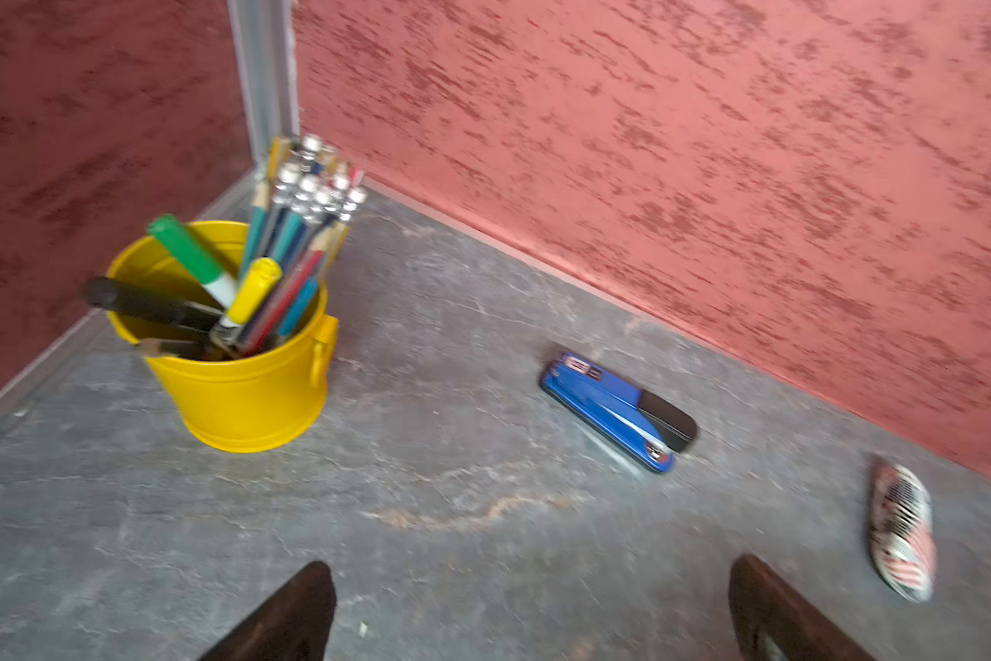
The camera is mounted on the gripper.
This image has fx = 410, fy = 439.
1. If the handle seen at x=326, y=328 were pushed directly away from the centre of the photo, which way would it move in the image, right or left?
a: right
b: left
b: left
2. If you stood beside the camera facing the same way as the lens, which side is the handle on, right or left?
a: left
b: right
a: left
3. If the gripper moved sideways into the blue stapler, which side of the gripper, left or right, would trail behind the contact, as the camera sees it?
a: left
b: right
a: left
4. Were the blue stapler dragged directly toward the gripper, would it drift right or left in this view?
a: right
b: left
b: left
